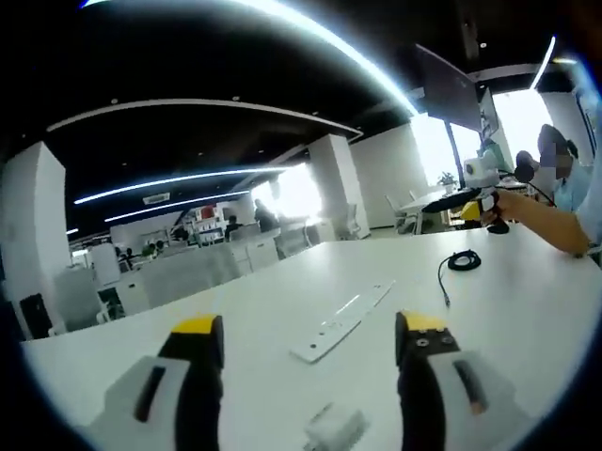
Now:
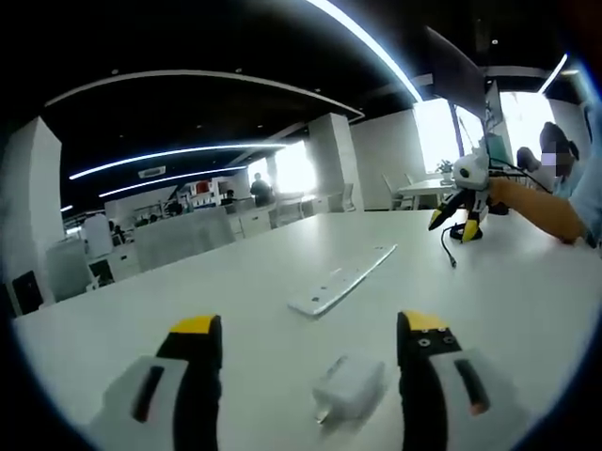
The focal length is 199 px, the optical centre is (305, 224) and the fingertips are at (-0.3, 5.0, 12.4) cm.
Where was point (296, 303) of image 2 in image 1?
[297, 350]
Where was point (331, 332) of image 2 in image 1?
[326, 377]
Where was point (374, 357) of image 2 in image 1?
[357, 403]
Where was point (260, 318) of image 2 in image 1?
[264, 362]
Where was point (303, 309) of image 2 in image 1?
[302, 355]
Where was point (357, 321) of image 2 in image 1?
[350, 367]
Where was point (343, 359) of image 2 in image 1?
[329, 406]
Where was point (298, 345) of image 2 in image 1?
[297, 388]
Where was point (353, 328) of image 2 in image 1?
[345, 373]
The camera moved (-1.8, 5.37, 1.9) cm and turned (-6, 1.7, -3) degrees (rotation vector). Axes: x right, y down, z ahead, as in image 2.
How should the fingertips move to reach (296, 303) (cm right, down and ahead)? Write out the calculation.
Same point in image 1: (297, 350)
Lens distortion: too large to triangulate
Depth by eye ≈ 26.5 cm
Right of the camera ≈ -1.2 cm
Down from the camera ≈ 11.2 cm
From the fingertips = (right, down, depth) − fingertips = (-1.2, 11.2, 26.5) − (-0.3, 5.0, 12.4) = (-0.9, 6.2, 14.1) cm
Between the fingers? no
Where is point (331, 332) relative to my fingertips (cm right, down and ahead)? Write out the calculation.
Same point in image 1: (326, 377)
Lens distortion: significant, but it mostly cancels in the depth
Without the rotation = (326, 377) rotated by (6, -1.7, 3) degrees = (312, 347)
Shift in x = 312 − 331 = -19 px
Pixels from centre = 312 − 305 = 7 px
Depth = (focal length × move right − pixels from centre × move ahead) / shift = (199 × (-1.8) − 7 × 1.9) / (-19) = (-358.2 − 13.3) / (-19) = -371.5 / (-19) = 19.6 cm
Right of the camera ≈ 2.9 cm
Down from the camera ≈ 11.9 cm
From the fingertips = (right, down, depth) − fingertips = (2.9, 11.9, 19.6) − (-0.3, 5.0, 12.4) = (3.2, 6.9, 7.2) cm
Between the fingers? no
